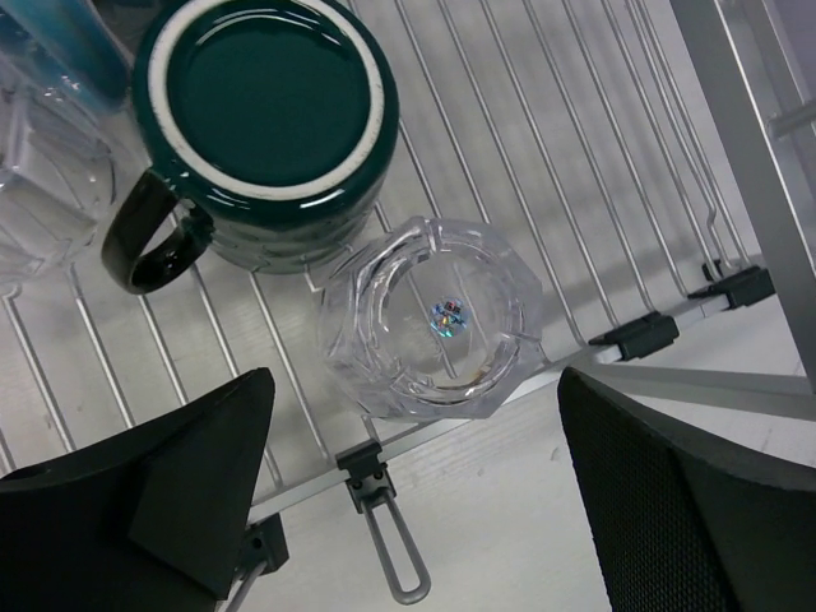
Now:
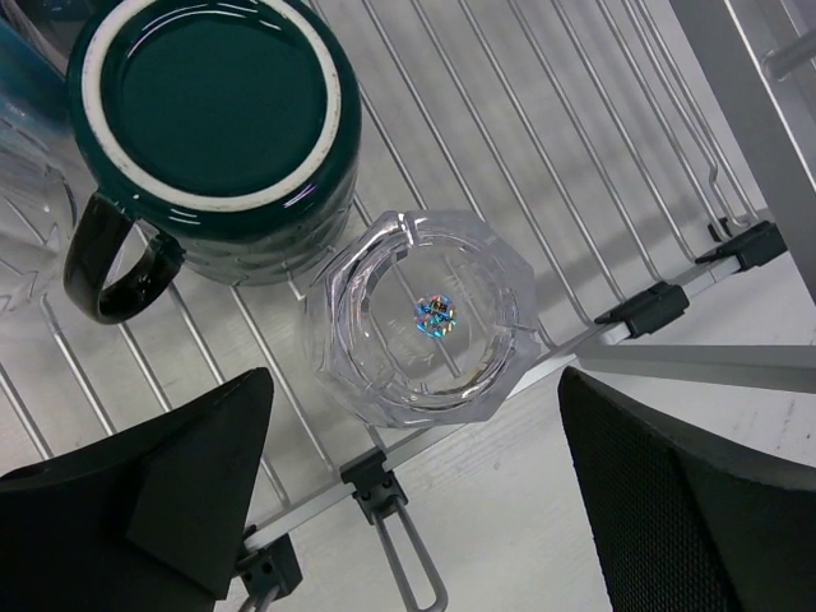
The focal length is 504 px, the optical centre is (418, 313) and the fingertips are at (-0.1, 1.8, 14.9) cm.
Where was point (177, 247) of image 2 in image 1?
[209, 228]
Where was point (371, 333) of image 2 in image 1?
[388, 327]
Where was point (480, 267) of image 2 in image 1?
[492, 276]
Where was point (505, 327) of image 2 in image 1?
[510, 334]
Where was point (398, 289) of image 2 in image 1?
[408, 291]
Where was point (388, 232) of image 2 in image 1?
[413, 235]
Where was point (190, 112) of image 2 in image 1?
[245, 106]
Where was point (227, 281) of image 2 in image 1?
[247, 266]
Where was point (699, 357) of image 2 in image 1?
[688, 379]
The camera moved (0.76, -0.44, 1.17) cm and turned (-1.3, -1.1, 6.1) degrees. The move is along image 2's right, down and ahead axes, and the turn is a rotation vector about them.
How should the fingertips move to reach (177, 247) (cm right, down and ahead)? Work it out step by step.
Match in image 1: (209, 228)
Lens distortion: small
Without the rotation = (209, 228) rotated by (1.3, 1.1, -6.1) degrees = (211, 239)
Shift in x = 211 − 177 = 34 px
Pixels from centre = 211 − 418 = -207 px
Depth = (focal length × move right − pixels from centre × move ahead) ÷ shift = (504 × 0.76 − (-207) × 1.17) ÷ 34 = (383.04 − (-242.19)) ÷ 34 = 625.23 ÷ 34 = 18.4 cm
Right of the camera = (x − centre x) × depth ÷ focal length = (177 − 418) × 18.4 ÷ 504 = -8.8 cm
Down from the camera = (y − centre y) × depth ÷ focal length = (247 − 313) × 18.4 ÷ 504 = -2.4 cm
Offset = (right, down, depth) − fingertips = (-8.8, -2.4, 18.4) − (-0.1, 1.8, 14.9) = (-8.7, -4.2, 3.5) cm
Between the fingers? no
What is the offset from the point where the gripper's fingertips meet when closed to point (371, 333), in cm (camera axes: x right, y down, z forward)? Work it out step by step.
Match in image 1: (388, 327)
Lens distortion: small
Without the rotation = (388, 327) rotated by (1.3, 1.1, -6.1) degrees = (399, 318)
Shift in x = 399 − 371 = 28 px
Pixels from centre = 399 − 418 = -19 px
Depth = (focal length × move right − pixels from centre × move ahead) ÷ shift = (504 × 0.76 − (-19) × 1.17) ÷ 28 = (383.04 − (-22.23)) ÷ 28 = 405.27 ÷ 28 = 14.5 cm
Right of the camera = (x − centre x) × depth ÷ focal length = (371 − 418) × 14.5 ÷ 504 = -1.4 cm
Down from the camera = (y − centre y) × depth ÷ focal length = (333 − 313) × 14.5 ÷ 504 = 0.6 cm
Offset = (right, down, depth) − fingertips = (-1.4, 0.6, 14.5) − (-0.1, 1.8, 14.9) = (-1.3, -1.2, -0.4) cm
Between the fingers? maybe
